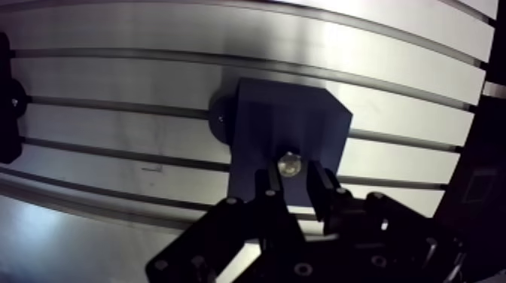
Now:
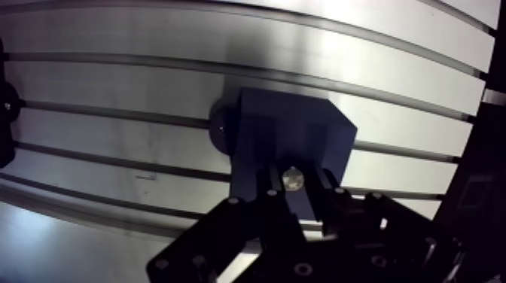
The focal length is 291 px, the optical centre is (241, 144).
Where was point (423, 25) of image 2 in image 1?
[422, 16]
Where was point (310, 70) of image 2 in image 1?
[312, 60]
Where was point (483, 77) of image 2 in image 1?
[484, 66]
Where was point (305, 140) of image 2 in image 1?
[306, 127]
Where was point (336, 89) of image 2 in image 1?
[337, 79]
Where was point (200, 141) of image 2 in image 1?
[201, 131]
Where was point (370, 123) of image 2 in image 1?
[371, 113]
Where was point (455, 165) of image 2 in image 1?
[458, 154]
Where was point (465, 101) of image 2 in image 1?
[466, 90]
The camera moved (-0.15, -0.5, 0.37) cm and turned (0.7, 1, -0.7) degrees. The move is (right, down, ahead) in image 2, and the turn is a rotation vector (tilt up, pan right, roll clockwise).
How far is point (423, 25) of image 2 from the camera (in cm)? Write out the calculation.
Match in image 1: (422, 16)
Lens distortion: too large to triangulate
Depth by eye: about 20.7 cm
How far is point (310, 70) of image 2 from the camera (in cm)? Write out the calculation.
Match in image 1: (312, 60)
Lens distortion: too large to triangulate
Depth by eye: about 22.7 cm
